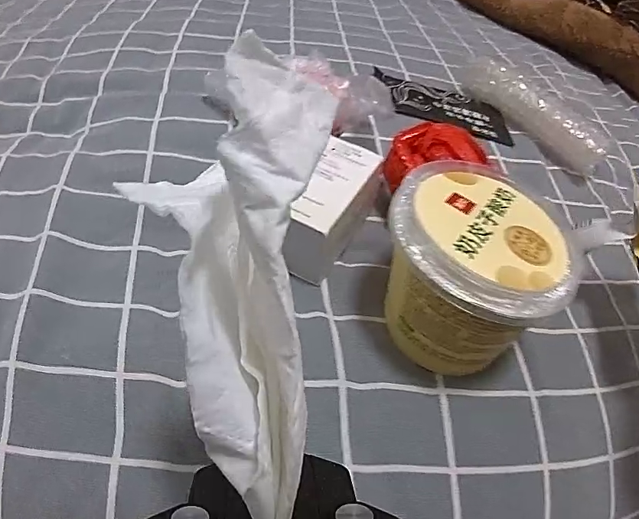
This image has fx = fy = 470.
Input: in the picture how much farther away the spot at x=101, y=307 is than the spot at x=245, y=132
(in inches) Return JSON.
Output: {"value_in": 3.4}
Input: Depth to the spot at x=491, y=272, please. (in inches) Return JSON.
Output: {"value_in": 6.6}
Input: How far from the camera would you say the spot at x=488, y=340 is? (in inches) Return JSON.
Output: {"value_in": 7.3}
Input: the spot at x=76, y=229 vs the spot at x=540, y=282, which is further away
Return JSON.
Output: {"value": "spot at x=76, y=229"}
